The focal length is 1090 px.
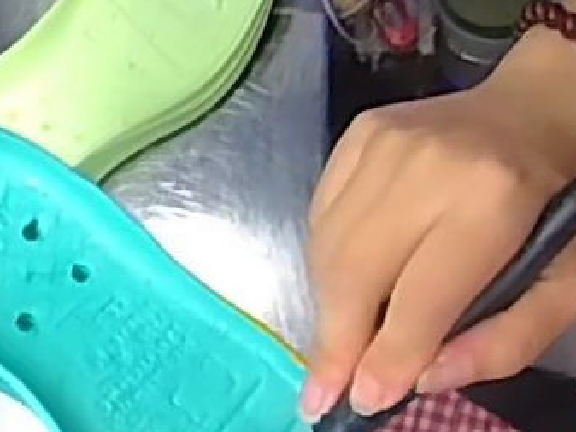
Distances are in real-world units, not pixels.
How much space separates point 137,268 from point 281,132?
0.28 metres

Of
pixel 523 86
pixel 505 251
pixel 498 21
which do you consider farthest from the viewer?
pixel 498 21

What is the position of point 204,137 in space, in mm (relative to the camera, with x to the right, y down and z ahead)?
(-47, -44, 620)

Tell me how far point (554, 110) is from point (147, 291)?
13.8 centimetres

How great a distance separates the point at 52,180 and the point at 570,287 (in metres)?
0.17

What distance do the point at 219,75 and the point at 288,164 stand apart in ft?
0.20

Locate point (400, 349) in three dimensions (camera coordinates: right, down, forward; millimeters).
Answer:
(30, 35, 286)

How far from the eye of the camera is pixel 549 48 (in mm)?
341

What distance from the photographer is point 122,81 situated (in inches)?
24.26

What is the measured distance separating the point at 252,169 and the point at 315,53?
79 millimetres

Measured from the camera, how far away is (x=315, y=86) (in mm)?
628

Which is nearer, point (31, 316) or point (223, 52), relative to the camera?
point (31, 316)

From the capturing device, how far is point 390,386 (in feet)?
0.98

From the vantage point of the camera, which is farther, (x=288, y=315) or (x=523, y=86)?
(x=288, y=315)

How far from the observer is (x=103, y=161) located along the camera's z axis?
603 mm

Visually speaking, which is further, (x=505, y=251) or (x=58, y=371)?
(x=58, y=371)

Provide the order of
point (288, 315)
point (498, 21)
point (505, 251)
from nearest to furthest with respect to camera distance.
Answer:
point (505, 251) → point (288, 315) → point (498, 21)

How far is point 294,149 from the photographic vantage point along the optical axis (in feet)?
2.02

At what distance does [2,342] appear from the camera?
0.33 metres

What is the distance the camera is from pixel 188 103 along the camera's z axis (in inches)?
23.82

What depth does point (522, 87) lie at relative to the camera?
32.9 cm

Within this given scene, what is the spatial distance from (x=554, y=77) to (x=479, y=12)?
0.33m

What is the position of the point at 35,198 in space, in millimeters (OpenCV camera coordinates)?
(-81, -5, 354)
